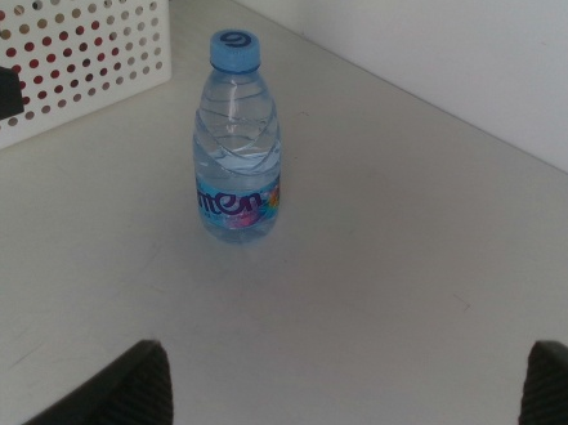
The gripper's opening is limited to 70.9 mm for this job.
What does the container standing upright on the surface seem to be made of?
It seems to be made of clear plastic.
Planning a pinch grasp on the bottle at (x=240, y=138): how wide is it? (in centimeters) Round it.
I'd estimate 6 cm.
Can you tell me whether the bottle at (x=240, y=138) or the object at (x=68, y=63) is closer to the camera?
The bottle is closest.
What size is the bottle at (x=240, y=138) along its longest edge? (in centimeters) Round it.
It's 16 cm long.
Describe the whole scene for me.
A small clear bottle with a blue cap and a colourful label stands upright on a plain, pale surface. Part of a white object with rows of round holes shows at the top left, and a white wall-like surface runs along the top right. Dark gripper tips poke in at the bottom corners.
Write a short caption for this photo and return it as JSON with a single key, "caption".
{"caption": "A small water bottle with a blue cap standing on a pale surface"}
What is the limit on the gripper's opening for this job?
The gripper's opening is limited to 70.9 mm.
